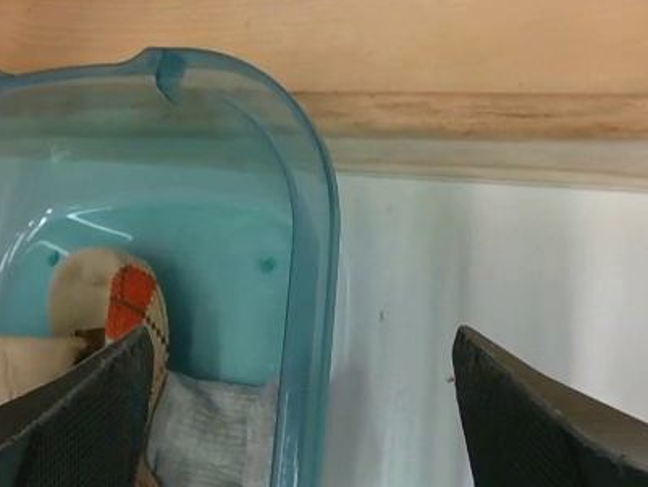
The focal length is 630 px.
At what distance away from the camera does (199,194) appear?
0.317m

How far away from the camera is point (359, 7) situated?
31.2cm

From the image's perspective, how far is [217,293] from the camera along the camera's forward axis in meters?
0.301

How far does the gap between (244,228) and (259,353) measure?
0.061 meters

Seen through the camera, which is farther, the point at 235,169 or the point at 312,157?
the point at 235,169

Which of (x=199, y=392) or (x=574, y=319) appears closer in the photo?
(x=574, y=319)

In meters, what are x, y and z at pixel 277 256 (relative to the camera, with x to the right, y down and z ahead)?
(-0.022, 0.006, 0.296)

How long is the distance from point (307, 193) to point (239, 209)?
0.109 m

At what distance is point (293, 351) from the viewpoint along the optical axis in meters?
0.192

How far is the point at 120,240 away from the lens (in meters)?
0.328

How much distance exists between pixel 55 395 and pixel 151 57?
171 mm

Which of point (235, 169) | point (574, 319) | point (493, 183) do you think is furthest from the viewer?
point (235, 169)

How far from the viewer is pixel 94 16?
0.372 meters

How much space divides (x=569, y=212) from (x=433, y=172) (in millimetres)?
57

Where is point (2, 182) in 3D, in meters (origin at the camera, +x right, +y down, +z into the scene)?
(-0.189, -0.036, 0.366)

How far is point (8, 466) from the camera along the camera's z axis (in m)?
0.077

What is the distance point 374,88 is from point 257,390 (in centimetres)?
14.8

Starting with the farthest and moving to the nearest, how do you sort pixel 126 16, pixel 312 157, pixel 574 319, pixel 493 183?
pixel 126 16 → pixel 493 183 → pixel 574 319 → pixel 312 157

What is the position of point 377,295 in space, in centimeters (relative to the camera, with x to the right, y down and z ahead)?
(2.3, 2.3, 27.5)

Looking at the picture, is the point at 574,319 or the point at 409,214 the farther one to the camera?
the point at 409,214

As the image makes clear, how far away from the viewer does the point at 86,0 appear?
37.8 centimetres

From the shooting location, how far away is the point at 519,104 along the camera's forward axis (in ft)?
0.729

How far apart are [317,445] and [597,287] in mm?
132
